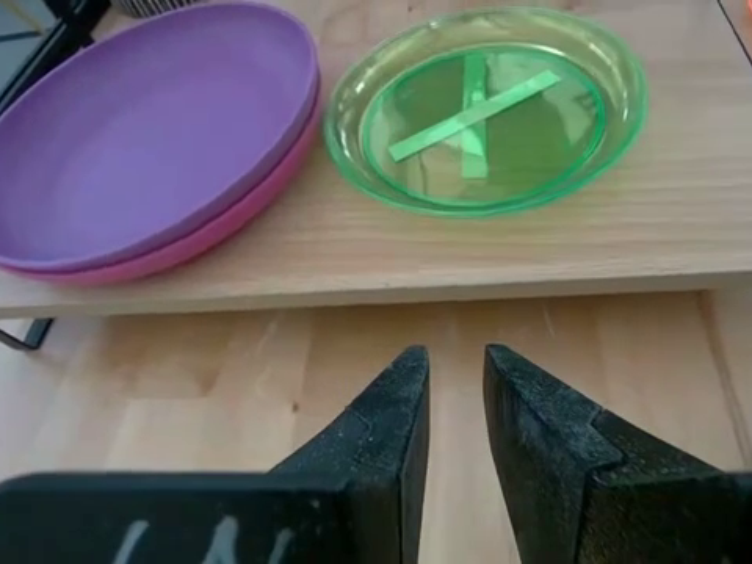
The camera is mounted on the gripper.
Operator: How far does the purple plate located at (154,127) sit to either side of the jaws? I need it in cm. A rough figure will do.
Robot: 16 cm to the left
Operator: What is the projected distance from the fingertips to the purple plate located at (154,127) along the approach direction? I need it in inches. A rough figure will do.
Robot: 9 in
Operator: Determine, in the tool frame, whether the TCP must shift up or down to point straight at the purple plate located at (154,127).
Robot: up
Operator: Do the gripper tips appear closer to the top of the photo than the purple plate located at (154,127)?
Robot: no
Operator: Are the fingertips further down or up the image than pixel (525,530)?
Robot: up
